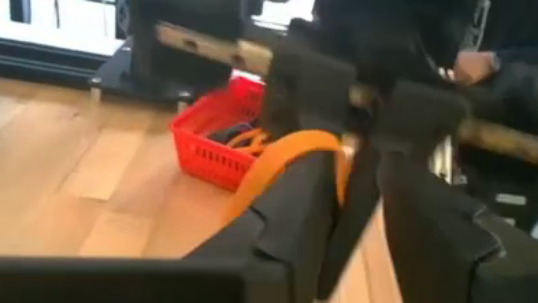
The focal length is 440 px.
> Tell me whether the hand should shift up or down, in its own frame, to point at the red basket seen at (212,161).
It's down.
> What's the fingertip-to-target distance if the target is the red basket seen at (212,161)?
34 cm away.
